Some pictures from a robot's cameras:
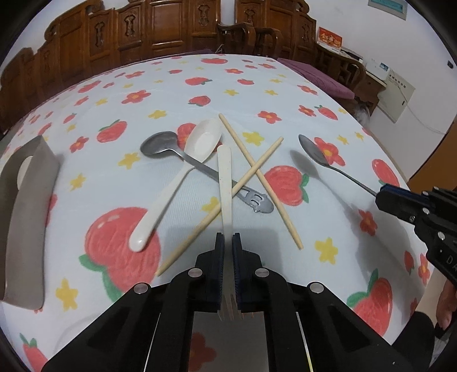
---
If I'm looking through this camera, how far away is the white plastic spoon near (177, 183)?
about 15.9 cm

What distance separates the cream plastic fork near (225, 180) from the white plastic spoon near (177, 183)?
about 4.5 cm

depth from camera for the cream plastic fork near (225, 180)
about 16.2 cm

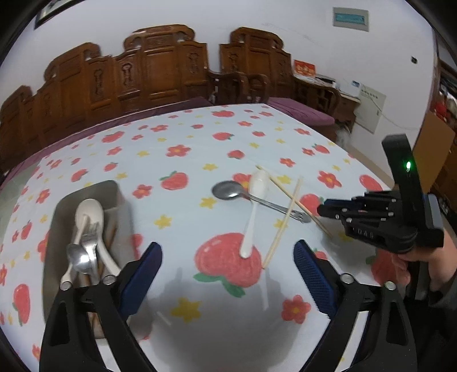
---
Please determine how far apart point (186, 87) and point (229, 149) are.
about 100.0 cm

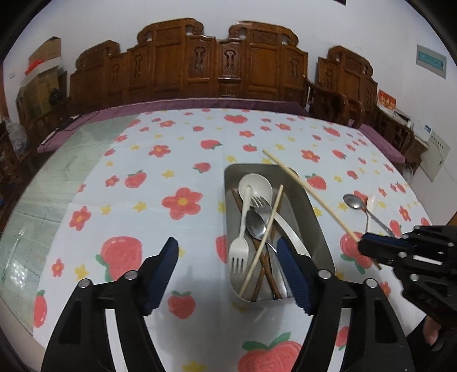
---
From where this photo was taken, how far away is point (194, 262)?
about 21.9 cm

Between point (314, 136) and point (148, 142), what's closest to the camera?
point (148, 142)

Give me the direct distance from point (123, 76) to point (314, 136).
about 142.4 cm

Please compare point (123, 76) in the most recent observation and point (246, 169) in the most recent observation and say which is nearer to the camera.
point (246, 169) in the most recent observation

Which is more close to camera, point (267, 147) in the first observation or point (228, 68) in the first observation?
point (267, 147) in the first observation

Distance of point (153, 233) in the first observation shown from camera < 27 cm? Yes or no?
yes

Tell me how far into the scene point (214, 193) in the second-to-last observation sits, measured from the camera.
about 27.8 cm

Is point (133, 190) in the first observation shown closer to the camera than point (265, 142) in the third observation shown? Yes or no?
yes

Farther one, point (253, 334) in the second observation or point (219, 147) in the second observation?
point (219, 147) in the second observation

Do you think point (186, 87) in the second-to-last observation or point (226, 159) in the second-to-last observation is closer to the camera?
point (226, 159) in the second-to-last observation

